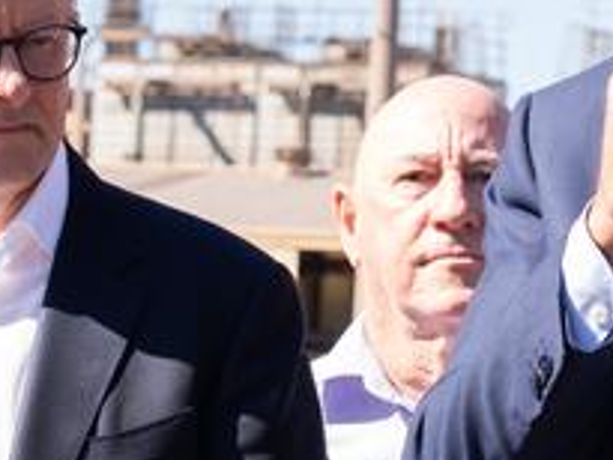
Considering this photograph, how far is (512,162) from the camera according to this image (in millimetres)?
3309

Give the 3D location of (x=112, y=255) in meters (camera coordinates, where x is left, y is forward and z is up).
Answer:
(0.27, 3.80, -0.04)

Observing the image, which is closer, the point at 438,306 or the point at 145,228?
the point at 145,228

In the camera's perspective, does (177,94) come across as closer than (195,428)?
No

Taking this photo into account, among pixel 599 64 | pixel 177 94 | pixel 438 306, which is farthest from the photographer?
pixel 177 94

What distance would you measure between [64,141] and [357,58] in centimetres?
3590

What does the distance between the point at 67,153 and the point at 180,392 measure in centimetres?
43

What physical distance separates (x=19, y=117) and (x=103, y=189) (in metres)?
0.30

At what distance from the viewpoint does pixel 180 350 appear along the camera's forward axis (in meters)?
3.73

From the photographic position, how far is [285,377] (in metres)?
3.78

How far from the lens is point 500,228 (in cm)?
327

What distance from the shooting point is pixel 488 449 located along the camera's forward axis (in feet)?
9.77

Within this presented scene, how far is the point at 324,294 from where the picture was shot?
3134cm

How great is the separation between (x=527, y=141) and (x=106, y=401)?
29.2 inches

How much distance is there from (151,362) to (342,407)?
1441 millimetres

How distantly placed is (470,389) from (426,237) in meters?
1.94

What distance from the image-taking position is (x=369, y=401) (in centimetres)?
509

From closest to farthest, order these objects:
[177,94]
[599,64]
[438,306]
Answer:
[599,64], [438,306], [177,94]

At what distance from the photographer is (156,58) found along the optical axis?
42.8m

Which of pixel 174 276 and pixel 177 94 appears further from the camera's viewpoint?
pixel 177 94

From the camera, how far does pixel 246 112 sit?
135 feet

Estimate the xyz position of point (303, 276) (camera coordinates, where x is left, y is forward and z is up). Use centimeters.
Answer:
(3, 3133, -53)

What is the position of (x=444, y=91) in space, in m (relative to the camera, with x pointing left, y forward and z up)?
(-0.26, 5.10, 0.26)
